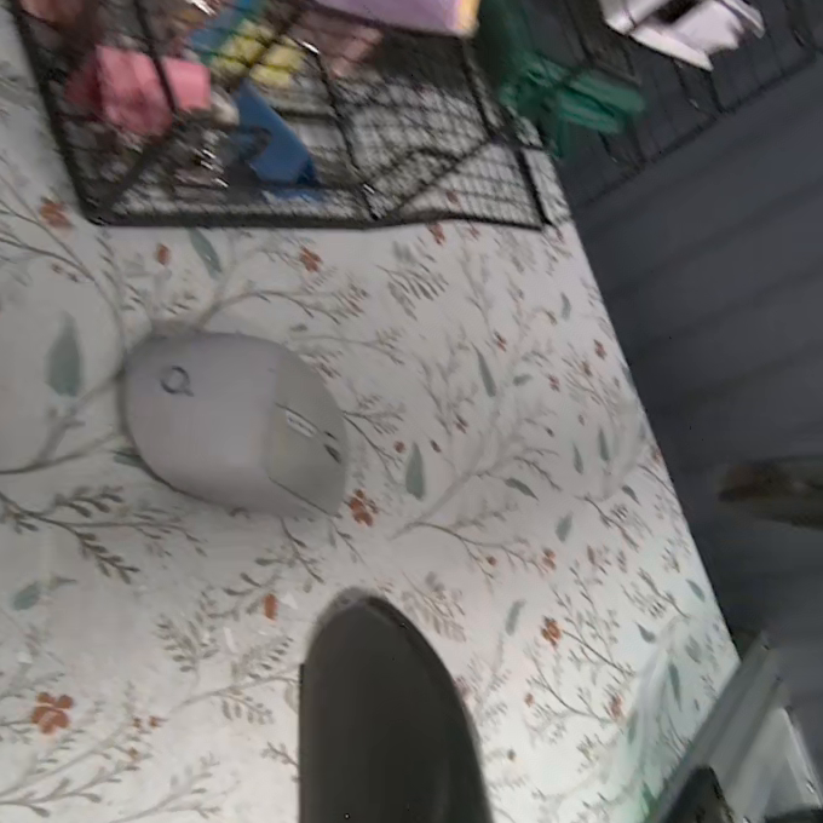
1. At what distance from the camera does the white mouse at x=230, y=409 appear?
Approximately 319 mm
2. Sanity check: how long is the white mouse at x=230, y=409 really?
Approximately 94 mm
